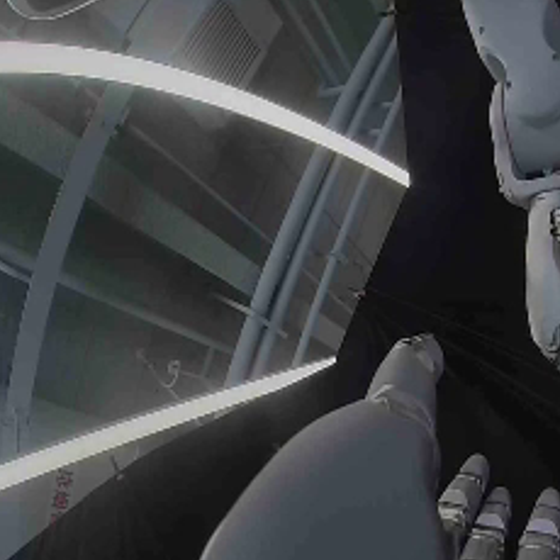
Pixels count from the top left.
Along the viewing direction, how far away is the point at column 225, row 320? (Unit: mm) 2541 millimeters
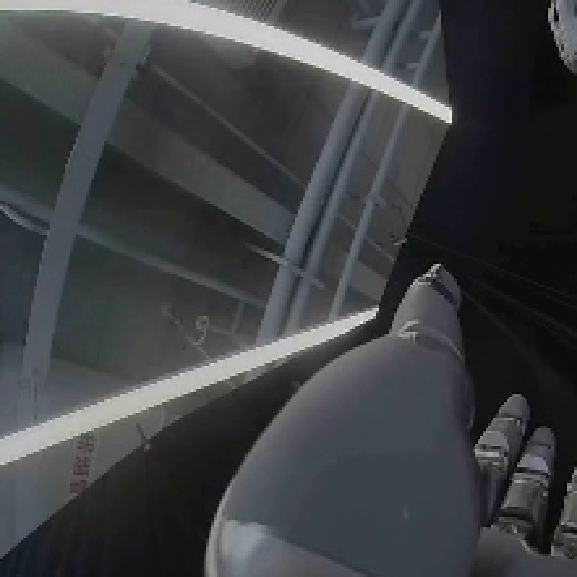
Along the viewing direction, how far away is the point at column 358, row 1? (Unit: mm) 2475 millimeters
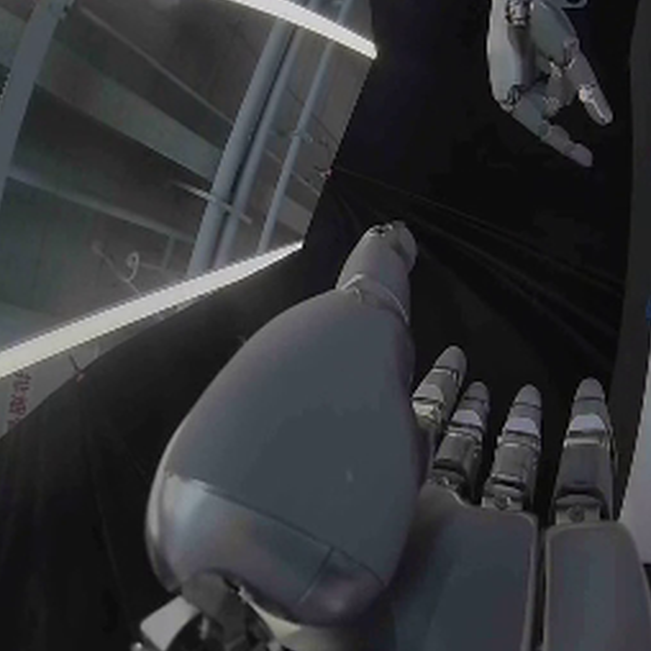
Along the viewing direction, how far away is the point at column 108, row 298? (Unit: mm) 2188 millimeters
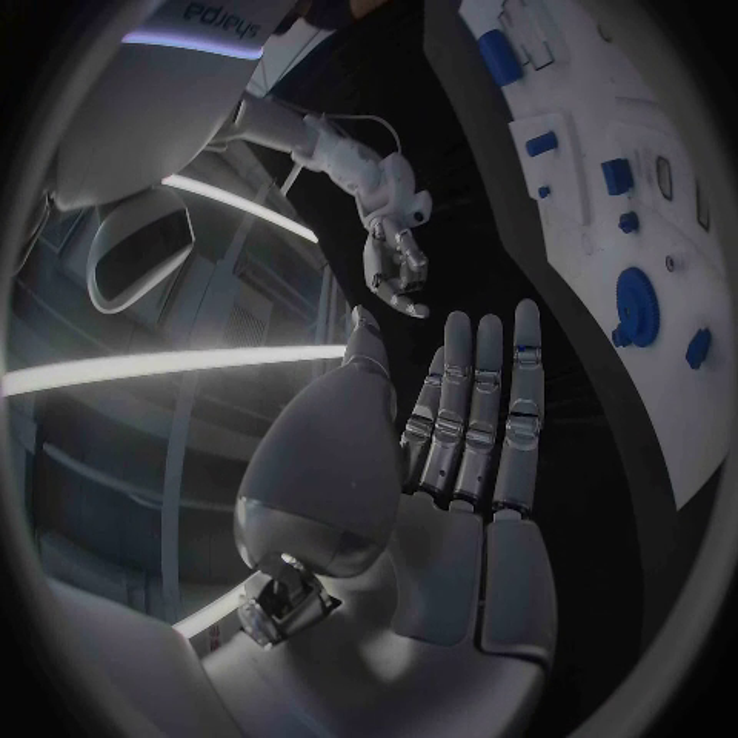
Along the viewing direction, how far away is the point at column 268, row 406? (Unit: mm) 2096 millimeters
